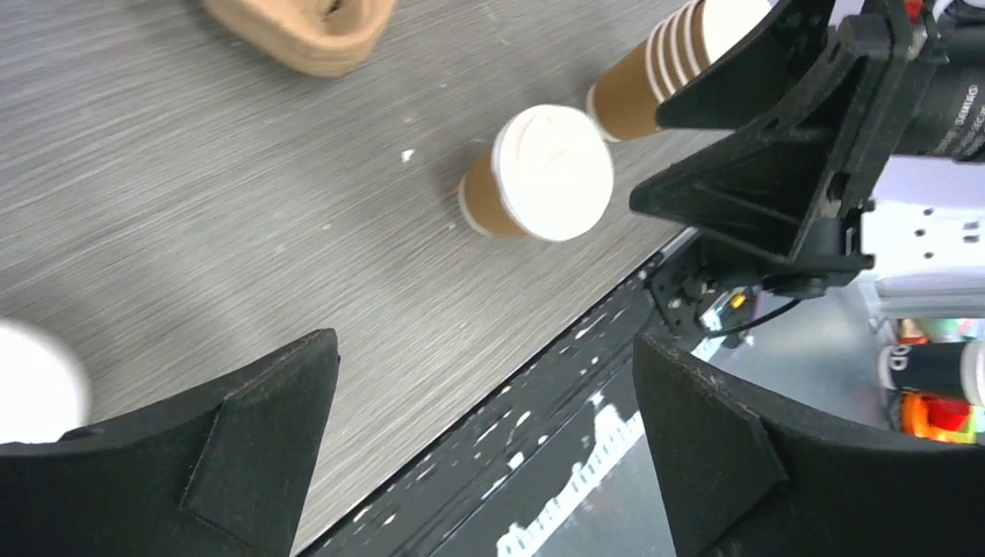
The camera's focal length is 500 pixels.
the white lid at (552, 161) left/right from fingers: right: 4.1 cm
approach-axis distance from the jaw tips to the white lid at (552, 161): 18.3 cm
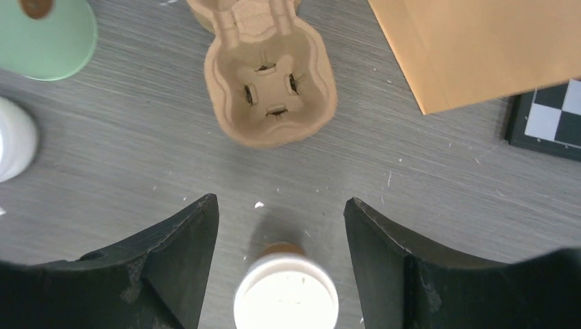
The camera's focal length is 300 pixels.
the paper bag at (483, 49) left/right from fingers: right: 15.3 cm
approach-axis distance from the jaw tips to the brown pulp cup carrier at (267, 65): 17.9 cm
